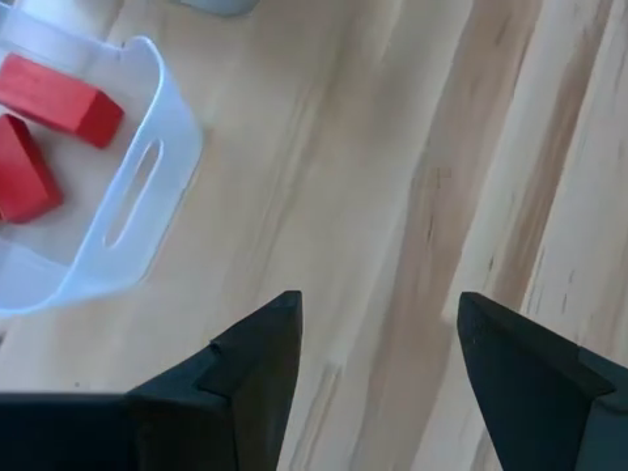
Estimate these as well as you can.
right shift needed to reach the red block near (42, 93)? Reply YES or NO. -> NO
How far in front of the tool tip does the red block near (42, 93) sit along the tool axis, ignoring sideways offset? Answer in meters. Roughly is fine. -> ~0.16 meters
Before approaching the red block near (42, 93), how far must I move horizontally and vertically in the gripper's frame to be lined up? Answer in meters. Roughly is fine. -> 0.19 meters to the left, 0.05 meters up
